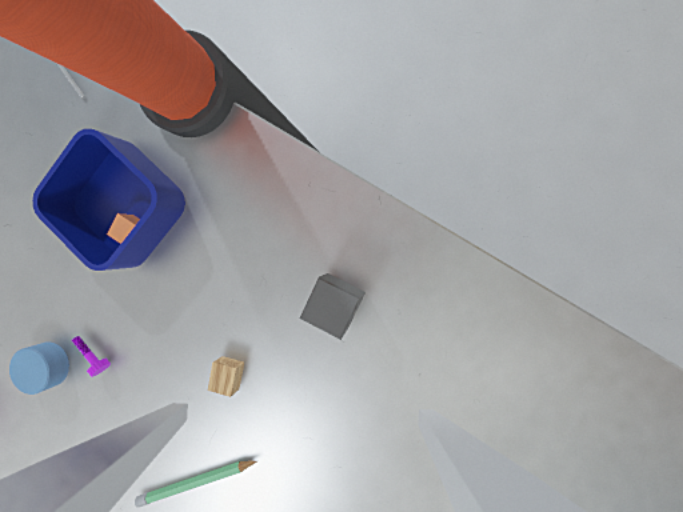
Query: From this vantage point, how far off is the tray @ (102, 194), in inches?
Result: Roughly 14.6 inches.
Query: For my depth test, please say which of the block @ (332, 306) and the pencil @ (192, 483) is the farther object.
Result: The pencil lies farther out.
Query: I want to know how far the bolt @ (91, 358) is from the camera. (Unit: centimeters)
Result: It's about 36.8 centimeters away.
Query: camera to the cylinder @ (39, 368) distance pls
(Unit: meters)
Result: Somewhere near 0.365 meters.
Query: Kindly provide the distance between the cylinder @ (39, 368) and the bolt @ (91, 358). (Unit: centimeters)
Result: About 4.9 centimeters.
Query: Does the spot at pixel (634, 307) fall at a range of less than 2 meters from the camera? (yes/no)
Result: yes
